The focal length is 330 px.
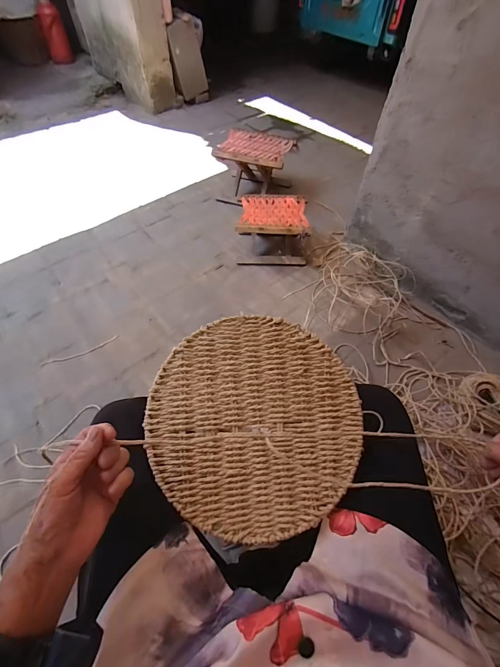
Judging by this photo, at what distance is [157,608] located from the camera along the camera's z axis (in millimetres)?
328

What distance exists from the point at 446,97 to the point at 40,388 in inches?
56.65

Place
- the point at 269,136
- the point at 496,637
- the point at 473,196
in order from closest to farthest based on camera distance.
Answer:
the point at 496,637 < the point at 473,196 < the point at 269,136

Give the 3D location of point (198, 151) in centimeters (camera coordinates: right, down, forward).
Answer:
(-30.8, -109.5, 195.6)

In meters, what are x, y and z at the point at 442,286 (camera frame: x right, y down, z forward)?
(0.711, -0.173, 1.202)

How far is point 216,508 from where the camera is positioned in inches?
15.75

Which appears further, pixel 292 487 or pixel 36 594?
pixel 292 487

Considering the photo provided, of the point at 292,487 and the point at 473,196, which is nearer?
the point at 292,487

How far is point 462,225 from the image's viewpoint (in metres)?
1.023

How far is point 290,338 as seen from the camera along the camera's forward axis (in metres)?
0.463

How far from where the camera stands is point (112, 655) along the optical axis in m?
0.308

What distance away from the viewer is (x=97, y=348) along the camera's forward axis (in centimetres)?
111.9

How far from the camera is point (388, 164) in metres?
1.102

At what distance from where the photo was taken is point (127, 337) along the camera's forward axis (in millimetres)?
1146

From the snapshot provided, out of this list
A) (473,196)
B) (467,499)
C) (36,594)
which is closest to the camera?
(36,594)

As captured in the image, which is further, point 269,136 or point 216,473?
point 269,136

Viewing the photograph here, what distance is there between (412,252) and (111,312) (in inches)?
45.01

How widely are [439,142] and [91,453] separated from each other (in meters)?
1.166

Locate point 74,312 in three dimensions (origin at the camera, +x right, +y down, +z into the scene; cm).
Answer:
(-64.4, -7.6, 119.4)

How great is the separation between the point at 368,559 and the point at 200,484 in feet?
0.691

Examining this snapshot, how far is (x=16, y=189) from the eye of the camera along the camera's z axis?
1.801 meters

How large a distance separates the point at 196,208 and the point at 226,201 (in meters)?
0.150

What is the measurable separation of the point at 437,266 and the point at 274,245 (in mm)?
639
